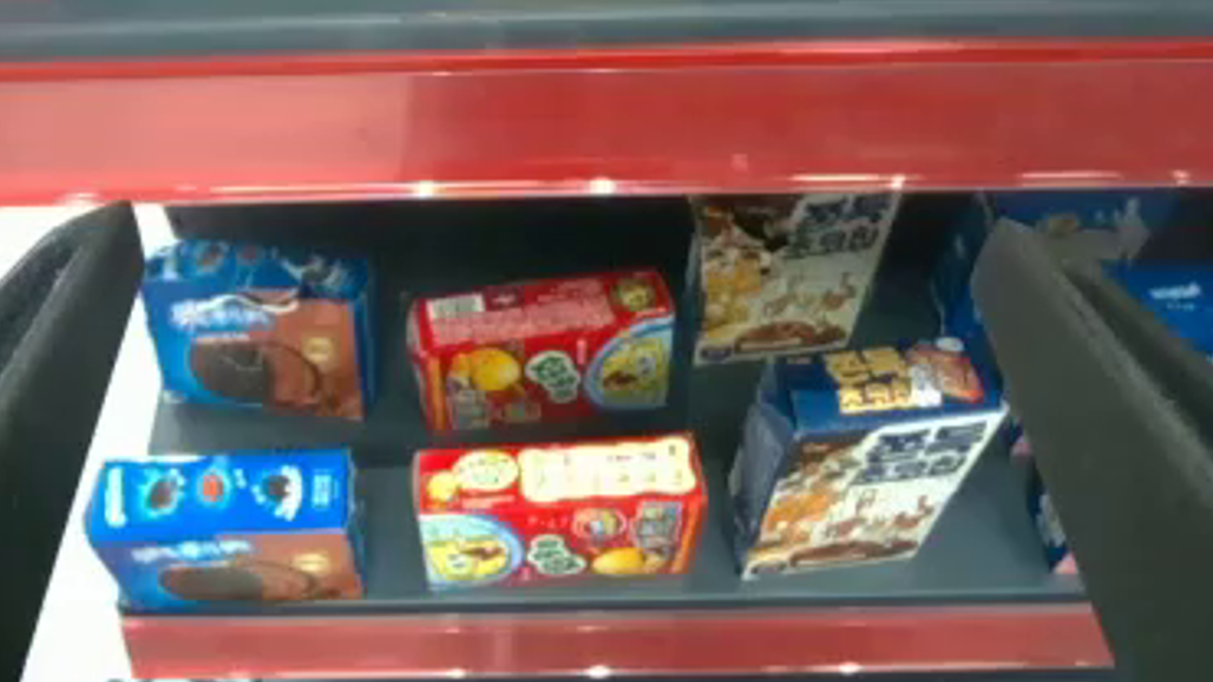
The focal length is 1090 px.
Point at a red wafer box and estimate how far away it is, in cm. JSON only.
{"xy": [572, 509], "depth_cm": 58.4}
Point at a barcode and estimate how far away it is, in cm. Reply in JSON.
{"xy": [447, 309], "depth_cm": 60.9}
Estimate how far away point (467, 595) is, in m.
0.630
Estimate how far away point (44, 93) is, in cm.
28.4
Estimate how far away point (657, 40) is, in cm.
28.8
